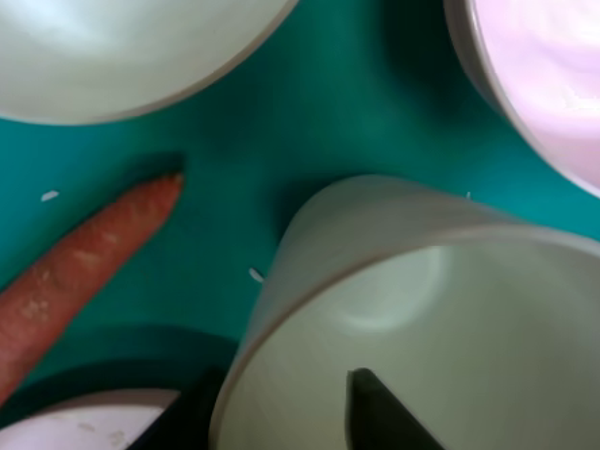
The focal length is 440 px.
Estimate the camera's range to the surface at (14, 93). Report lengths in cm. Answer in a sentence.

The surface at (14, 93) sits 9.2 cm from the camera.

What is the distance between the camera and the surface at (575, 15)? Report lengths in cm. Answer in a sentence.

The surface at (575, 15) lies at roughly 12.2 cm from the camera.

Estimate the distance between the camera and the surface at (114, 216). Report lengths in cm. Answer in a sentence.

From where the picture was taken, the surface at (114, 216) is about 12.8 cm away.

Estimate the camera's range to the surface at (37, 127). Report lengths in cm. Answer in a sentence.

The distance between the lens and the surface at (37, 127) is 13.2 cm.

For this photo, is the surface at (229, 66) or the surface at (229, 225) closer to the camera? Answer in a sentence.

From the camera's viewpoint, the closer of the surface at (229, 66) and the surface at (229, 225) is the surface at (229, 66).

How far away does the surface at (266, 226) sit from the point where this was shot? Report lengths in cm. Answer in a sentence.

The distance from the camera to the surface at (266, 226) is 14.2 cm.

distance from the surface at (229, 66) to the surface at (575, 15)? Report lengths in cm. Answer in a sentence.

distance from the surface at (229, 66) to the surface at (575, 15) is roughly 10.0 cm

